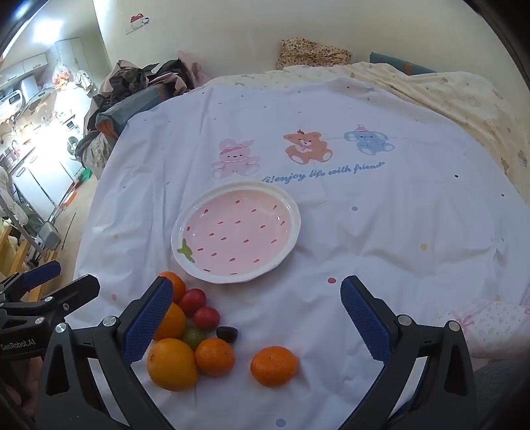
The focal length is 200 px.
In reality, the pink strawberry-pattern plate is 19.7 centimetres wide.
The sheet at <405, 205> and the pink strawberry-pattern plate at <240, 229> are 28.8 centimetres apart.
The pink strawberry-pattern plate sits 32.9 centimetres from the camera.
